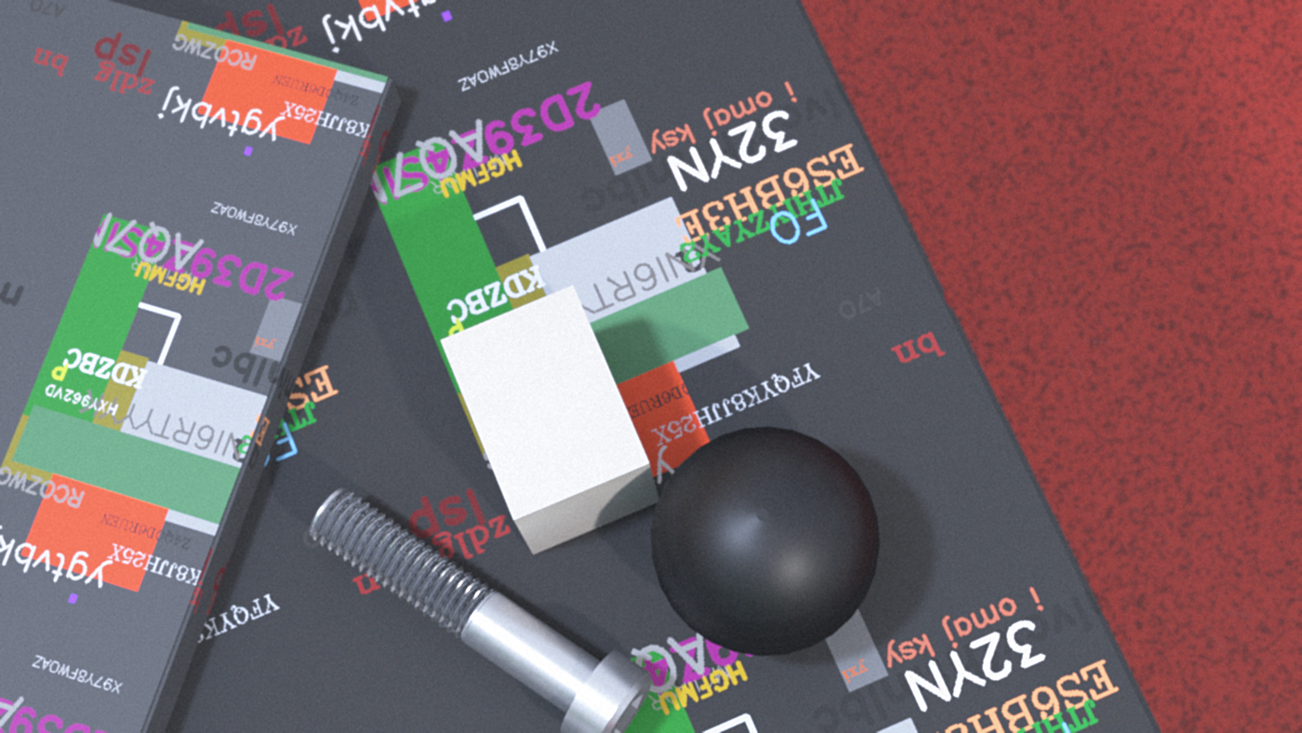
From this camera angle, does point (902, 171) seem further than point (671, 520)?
Yes

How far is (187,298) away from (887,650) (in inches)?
8.15

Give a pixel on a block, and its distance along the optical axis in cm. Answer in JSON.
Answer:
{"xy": [551, 419], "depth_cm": 56.6}

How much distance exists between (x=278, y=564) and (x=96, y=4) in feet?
0.55

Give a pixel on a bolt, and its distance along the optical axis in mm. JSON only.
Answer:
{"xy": [484, 619], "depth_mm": 574}

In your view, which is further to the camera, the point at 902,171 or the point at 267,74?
the point at 902,171

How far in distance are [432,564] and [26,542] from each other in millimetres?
107

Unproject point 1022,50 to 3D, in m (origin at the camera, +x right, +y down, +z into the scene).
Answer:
(0.226, -0.192, 1.386)

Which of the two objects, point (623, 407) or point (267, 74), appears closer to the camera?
point (623, 407)

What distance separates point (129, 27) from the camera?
633mm

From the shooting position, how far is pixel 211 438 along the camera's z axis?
0.60 m

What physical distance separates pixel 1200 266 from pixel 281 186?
2.747ft

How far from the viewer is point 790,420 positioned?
23.78 inches

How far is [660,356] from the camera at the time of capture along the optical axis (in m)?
0.61

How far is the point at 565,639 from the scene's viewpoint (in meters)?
0.58

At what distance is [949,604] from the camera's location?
58.7 cm

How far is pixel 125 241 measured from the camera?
2.017 ft

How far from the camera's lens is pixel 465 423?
610 millimetres

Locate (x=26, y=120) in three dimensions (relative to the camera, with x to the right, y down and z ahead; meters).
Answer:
(-0.172, -0.068, 0.627)
